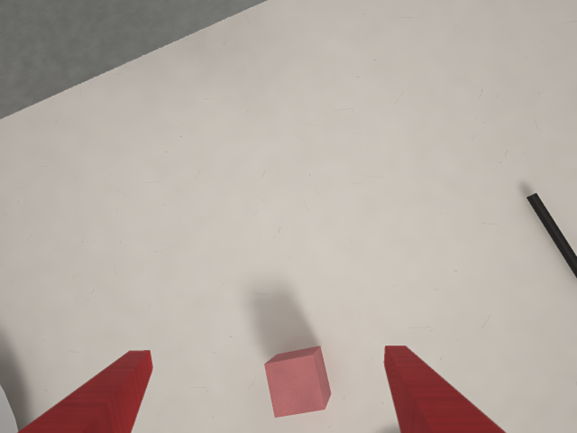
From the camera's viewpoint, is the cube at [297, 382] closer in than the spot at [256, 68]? Yes.
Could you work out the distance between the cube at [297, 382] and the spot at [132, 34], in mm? 1364 mm or so.
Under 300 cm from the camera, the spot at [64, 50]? Yes.
